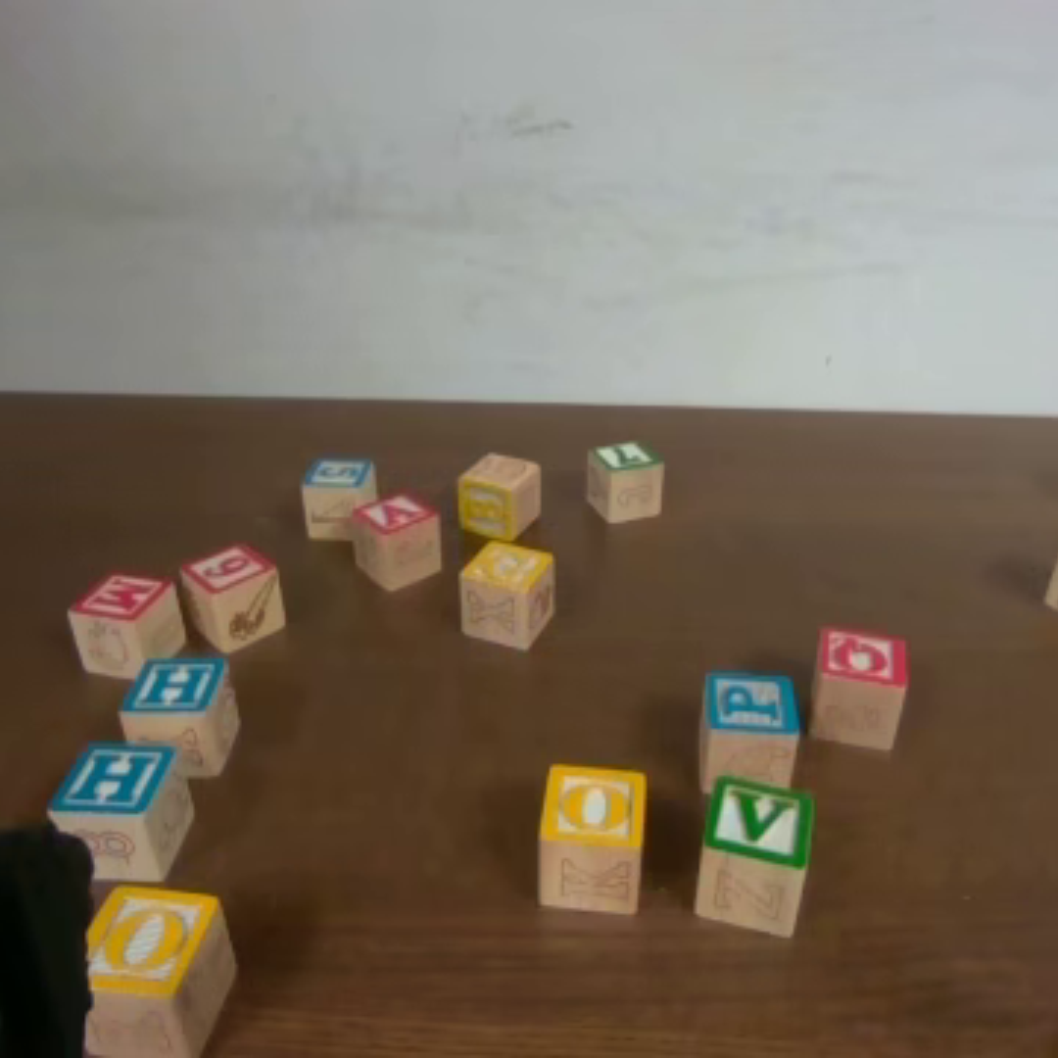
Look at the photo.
Need to know how long the cube seen at (x=595, y=797) is before moving on. Give it in cm. No need to be exact. Reply in plain English. That's around 4 cm.
How much is the width of the cube seen at (x=595, y=797) (cm)? No need to be exact. Reply in plain English. I'd estimate 3 cm.
